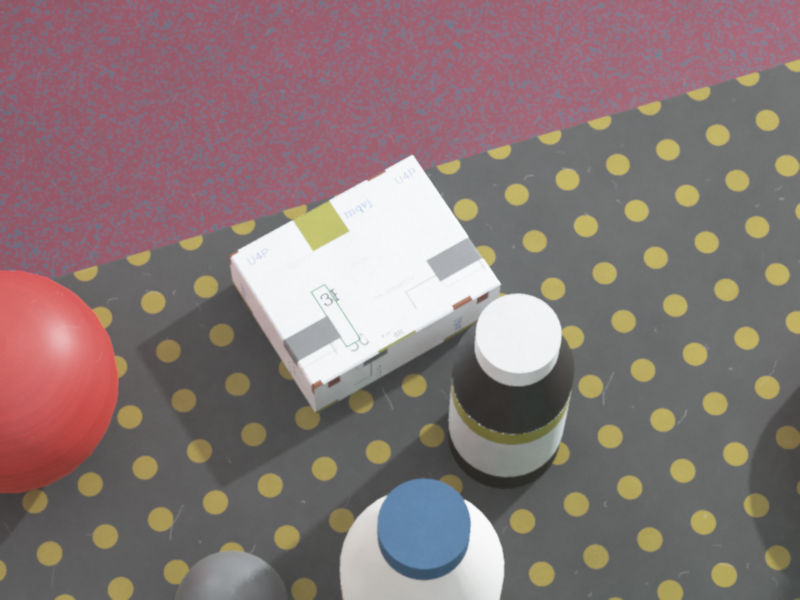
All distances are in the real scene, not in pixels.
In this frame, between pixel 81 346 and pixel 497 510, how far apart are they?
175mm

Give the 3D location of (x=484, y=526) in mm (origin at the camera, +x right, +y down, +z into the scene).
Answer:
(28, 76, 772)

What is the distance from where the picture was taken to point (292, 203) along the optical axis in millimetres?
1713

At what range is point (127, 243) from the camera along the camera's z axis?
5.576 ft

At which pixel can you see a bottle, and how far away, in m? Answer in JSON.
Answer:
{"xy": [510, 393], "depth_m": 0.821}

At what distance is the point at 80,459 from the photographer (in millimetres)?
867

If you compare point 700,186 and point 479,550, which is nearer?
point 479,550

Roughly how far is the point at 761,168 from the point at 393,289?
0.557 feet

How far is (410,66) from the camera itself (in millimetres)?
1759

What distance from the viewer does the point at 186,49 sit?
1.763 m

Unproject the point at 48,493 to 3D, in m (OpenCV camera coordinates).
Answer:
(-0.137, 0.076, 0.898)

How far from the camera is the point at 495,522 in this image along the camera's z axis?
89.5 centimetres

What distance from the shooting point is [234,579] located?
842 mm

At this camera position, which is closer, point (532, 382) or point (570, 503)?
point (532, 382)

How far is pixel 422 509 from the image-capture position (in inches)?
28.84

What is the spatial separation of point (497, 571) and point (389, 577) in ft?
0.139

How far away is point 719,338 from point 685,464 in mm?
56

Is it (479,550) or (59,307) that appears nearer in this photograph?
(479,550)
